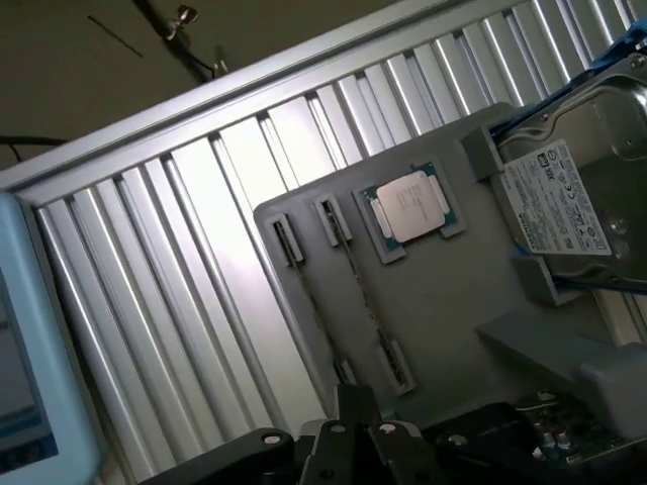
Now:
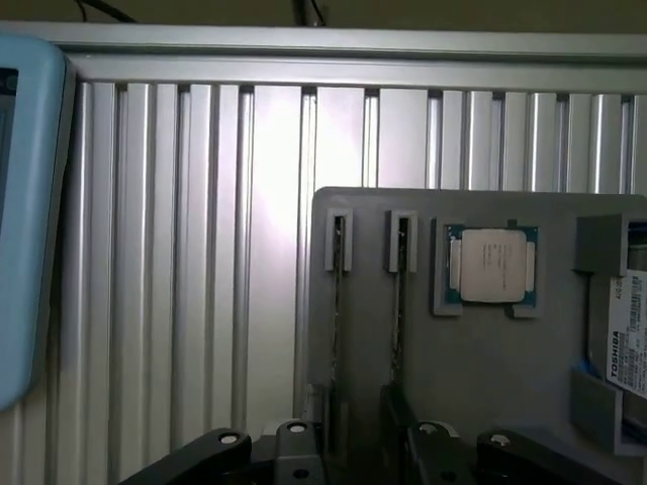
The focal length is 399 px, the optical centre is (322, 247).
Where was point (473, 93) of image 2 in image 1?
[340, 81]
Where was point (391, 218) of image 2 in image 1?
[316, 206]
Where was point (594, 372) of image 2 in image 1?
[524, 251]
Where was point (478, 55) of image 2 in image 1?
[330, 51]
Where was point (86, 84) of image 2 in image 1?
[41, 209]
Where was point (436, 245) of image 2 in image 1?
[360, 210]
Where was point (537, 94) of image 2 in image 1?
[388, 60]
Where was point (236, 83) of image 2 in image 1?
[155, 157]
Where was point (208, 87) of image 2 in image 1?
[136, 169]
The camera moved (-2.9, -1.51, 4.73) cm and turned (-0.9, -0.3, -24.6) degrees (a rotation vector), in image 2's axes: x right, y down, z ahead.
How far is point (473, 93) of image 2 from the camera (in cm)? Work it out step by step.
Match in image 1: (340, 81)
Lens distortion: small
Without the rotation = (340, 81) rotated by (0.9, 0.3, 24.6) degrees = (411, 97)
Shift in x = 411 - 473 = -62 px
Pixels from centre = 411 - 322 = 89 px
Depth = (focal length · move right - pixels from centre · move ahead) / shift = (399 · (-2.9) - 89 · 4.73) / (-62) = (-1157.1 - 420.97) / (-62) = -1578.07 / (-62) = 25.5 cm
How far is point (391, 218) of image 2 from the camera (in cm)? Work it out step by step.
Match in image 1: (316, 206)
Lens distortion: small
Without the rotation = (316, 206) rotated by (0.9, 0.3, 24.6) degrees = (337, 202)
Shift in x = 337 - 391 = -54 px
Pixels from centre = 337 - 322 = 15 px
Depth = (focal length · move right - pixels from centre · move ahead) / shift = (399 · (-2.9) - 15 · 4.73) / (-54) = (-1157.1 - 70.95) / (-54) = -1228.05 / (-54) = 22.7 cm
